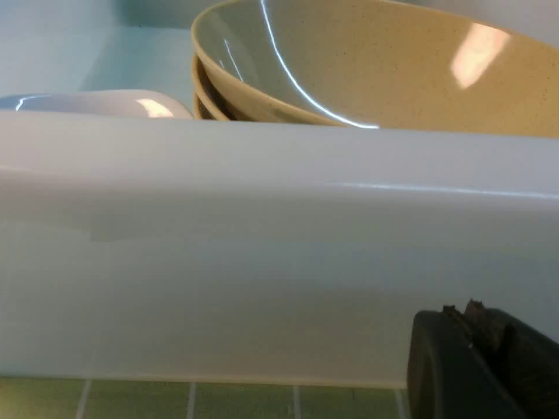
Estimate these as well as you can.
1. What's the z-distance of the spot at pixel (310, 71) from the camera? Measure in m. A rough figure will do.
Roughly 0.36 m from the viewpoint.
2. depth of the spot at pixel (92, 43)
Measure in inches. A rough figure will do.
About 21 in from the camera.
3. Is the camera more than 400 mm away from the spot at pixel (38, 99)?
No
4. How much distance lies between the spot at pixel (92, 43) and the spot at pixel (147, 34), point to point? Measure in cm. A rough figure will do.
Best guess: 8 cm.
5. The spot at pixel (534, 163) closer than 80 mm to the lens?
No
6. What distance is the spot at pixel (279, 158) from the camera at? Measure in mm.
Looks like 147 mm.
